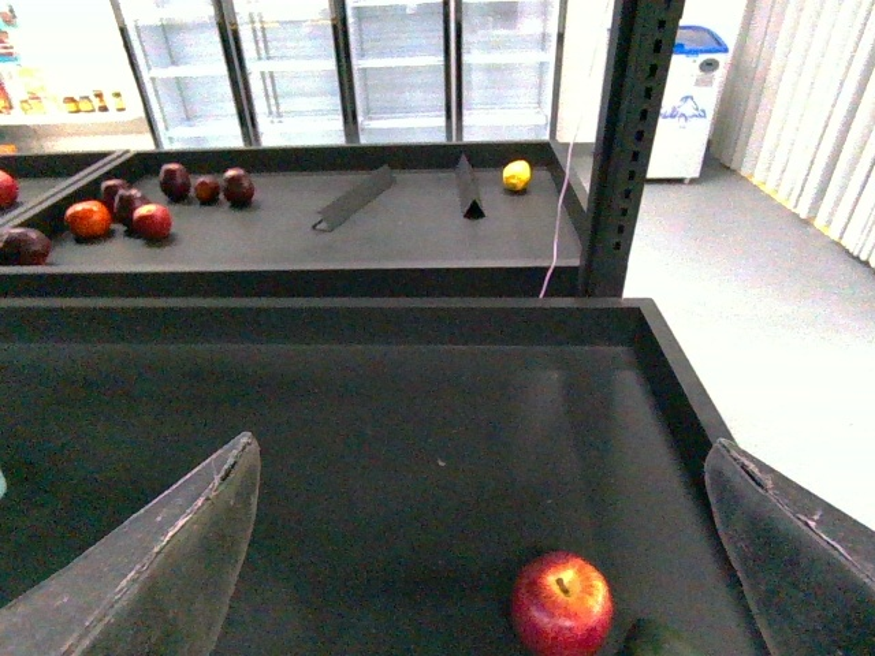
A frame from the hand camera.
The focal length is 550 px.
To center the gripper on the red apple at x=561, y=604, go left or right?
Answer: right
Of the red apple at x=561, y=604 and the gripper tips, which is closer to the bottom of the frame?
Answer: the red apple at x=561, y=604
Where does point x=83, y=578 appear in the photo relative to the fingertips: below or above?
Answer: below
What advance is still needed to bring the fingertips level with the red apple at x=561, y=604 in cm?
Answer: 18.0 centimetres
